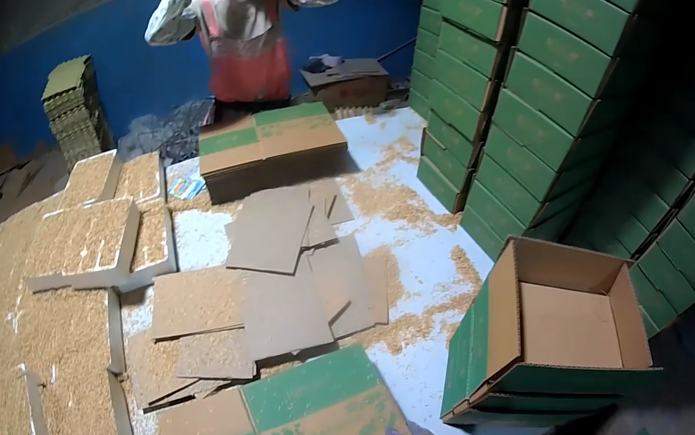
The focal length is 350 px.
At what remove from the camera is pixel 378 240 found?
3.005 ft

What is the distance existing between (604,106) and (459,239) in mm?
549

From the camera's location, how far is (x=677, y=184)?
1.672 ft

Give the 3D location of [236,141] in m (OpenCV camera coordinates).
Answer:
(-0.335, -0.227, 1.002)

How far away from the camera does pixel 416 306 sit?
2.588 feet

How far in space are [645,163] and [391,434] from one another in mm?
765

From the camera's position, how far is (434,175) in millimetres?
994

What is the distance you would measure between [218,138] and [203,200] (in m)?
0.195

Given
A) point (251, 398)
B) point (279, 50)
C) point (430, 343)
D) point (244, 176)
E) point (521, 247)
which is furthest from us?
point (279, 50)

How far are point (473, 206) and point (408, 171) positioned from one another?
300 mm

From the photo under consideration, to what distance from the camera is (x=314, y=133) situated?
103.2cm

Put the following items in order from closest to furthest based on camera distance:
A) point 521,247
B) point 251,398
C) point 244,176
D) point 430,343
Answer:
point 521,247, point 251,398, point 430,343, point 244,176

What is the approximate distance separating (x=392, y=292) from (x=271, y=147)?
1.719ft

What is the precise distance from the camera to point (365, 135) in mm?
1237

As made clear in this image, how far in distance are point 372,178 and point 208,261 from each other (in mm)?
546

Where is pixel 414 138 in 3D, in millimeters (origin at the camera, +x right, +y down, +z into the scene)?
(236, -285, 1225)

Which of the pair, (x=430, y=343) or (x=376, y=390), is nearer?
(x=376, y=390)

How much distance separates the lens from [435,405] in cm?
62.2

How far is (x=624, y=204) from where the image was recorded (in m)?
0.643

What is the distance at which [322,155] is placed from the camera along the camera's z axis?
1.026m

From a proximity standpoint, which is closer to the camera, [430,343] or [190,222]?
[430,343]

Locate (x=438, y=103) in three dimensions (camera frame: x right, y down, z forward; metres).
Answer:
(0.235, -0.302, 0.870)

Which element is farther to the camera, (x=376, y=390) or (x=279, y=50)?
(x=279, y=50)
